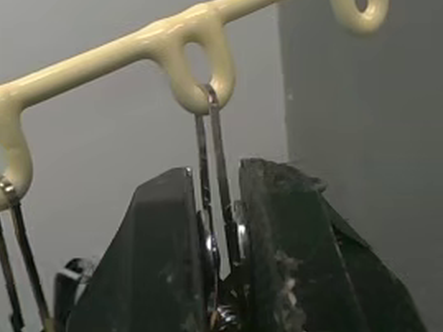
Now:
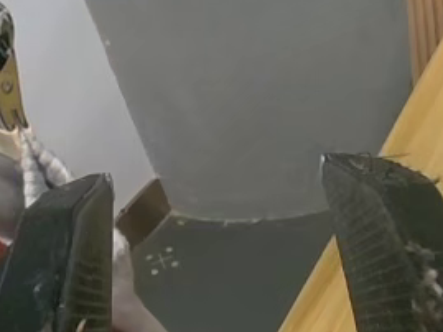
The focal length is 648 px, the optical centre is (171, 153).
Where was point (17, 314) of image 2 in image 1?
on the gripper
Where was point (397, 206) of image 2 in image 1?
on the gripper
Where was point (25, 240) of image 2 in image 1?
on the gripper
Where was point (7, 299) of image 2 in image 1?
on the gripper
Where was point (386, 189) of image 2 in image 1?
on the gripper
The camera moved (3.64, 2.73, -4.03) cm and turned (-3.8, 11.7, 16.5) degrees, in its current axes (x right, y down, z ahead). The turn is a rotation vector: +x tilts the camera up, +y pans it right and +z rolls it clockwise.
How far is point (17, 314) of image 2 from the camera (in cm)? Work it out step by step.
In image 1: it moves with the camera, so can't triangulate
Estimated depth ≈ 6.8 cm
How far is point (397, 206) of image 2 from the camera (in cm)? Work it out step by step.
In image 1: it moves with the camera, so can't triangulate
Estimated depth ≈ 7.8 cm
